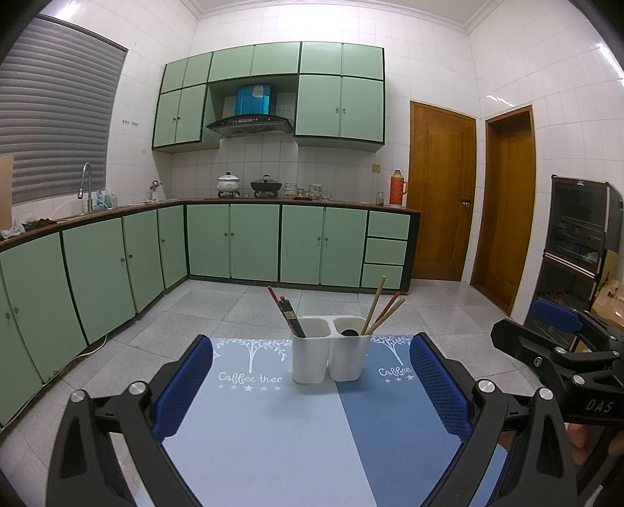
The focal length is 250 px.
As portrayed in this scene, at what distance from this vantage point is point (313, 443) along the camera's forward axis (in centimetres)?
30.2

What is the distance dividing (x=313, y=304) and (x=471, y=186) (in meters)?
2.275

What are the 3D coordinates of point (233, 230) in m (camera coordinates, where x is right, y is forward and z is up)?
(-0.697, 2.117, 0.208)

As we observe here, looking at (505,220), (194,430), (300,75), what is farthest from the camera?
(505,220)

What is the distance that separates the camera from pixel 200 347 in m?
0.102

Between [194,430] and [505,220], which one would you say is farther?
[505,220]

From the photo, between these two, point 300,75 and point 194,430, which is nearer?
point 194,430

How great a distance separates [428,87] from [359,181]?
4.874ft

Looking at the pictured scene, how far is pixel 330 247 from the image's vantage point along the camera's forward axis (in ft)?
6.900

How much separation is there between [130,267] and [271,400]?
151.4 centimetres

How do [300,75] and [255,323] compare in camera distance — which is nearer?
[255,323]

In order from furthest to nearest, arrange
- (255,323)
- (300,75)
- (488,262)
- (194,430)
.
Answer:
(488,262)
(300,75)
(255,323)
(194,430)

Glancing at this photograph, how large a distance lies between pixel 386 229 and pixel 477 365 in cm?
130.8

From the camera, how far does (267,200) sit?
2040 mm

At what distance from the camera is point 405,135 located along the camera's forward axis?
2308 millimetres

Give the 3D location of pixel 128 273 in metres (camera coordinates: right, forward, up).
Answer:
(-1.244, 1.328, -0.123)

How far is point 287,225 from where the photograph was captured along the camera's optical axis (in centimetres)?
207.9

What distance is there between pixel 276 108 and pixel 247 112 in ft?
1.317

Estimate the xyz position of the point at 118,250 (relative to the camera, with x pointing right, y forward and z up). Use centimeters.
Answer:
(-123.6, 121.4, 3.4)

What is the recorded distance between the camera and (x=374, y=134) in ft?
6.315

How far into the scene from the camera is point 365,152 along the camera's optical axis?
7.835ft

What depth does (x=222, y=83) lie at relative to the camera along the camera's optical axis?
6.219 ft

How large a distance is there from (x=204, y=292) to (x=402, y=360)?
1888 mm
